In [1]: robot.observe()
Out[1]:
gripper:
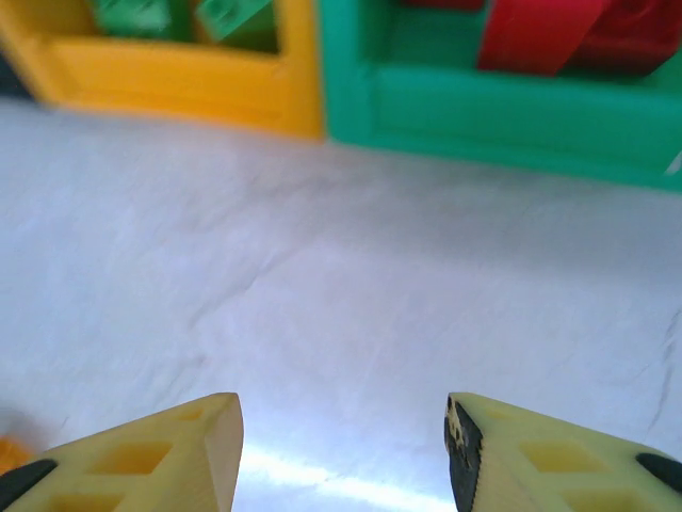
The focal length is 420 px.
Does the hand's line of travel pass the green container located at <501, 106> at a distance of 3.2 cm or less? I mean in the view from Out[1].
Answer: No
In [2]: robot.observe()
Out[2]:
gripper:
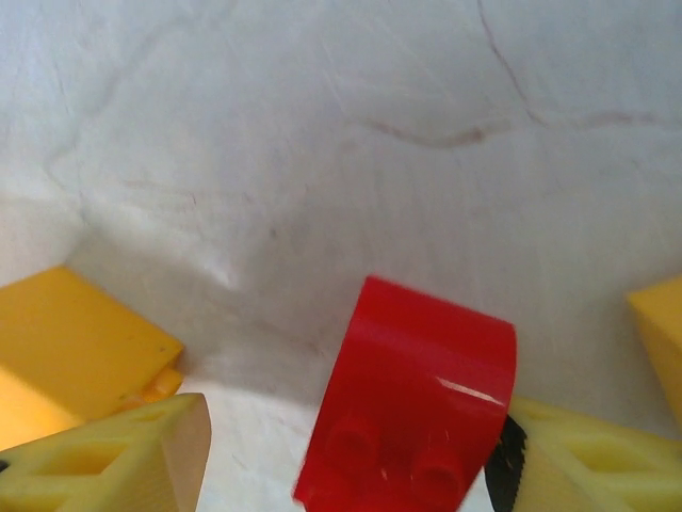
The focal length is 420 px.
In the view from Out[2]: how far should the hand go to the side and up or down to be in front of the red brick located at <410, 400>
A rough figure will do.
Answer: 1 cm right, 2 cm up
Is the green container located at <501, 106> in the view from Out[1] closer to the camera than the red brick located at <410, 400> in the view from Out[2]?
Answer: No
